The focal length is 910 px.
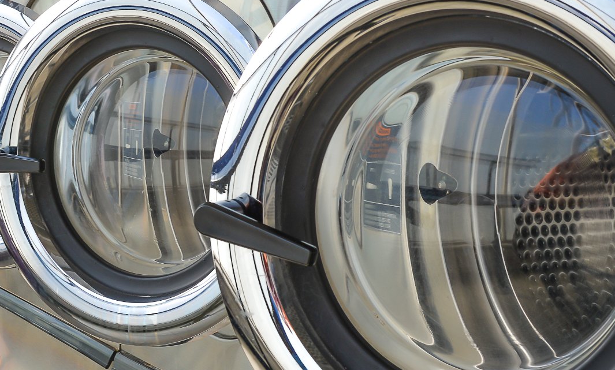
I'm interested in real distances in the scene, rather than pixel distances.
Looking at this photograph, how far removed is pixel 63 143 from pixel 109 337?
1.13ft

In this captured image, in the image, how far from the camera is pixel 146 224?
1428mm

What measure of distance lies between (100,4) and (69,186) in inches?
13.3

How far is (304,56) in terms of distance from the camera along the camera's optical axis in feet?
3.03

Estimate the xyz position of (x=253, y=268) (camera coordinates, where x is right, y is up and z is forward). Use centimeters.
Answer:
(-6, -9, 95)

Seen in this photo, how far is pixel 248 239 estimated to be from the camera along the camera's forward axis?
0.91 m

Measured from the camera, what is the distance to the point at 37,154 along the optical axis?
141cm

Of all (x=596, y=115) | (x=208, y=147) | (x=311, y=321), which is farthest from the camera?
(x=208, y=147)

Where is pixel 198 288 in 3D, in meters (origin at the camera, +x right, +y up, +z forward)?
(-0.14, -0.13, 1.17)

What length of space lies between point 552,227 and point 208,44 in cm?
49

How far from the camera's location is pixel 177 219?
138 cm

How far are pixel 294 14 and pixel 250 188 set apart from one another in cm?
19

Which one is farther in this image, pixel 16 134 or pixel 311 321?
pixel 16 134

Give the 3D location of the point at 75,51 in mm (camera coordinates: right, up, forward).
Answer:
(-351, 203, 1361)

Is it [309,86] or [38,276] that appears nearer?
[309,86]

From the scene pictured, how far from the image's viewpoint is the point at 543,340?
2.92 ft

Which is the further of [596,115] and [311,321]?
[311,321]

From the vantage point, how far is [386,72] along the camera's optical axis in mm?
921

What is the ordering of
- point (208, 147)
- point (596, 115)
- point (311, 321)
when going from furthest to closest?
point (208, 147)
point (311, 321)
point (596, 115)

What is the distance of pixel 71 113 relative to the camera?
1437 mm

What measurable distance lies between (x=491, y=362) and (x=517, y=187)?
0.18m

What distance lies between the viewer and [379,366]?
94 cm

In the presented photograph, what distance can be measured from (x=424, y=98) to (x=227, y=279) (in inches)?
11.0
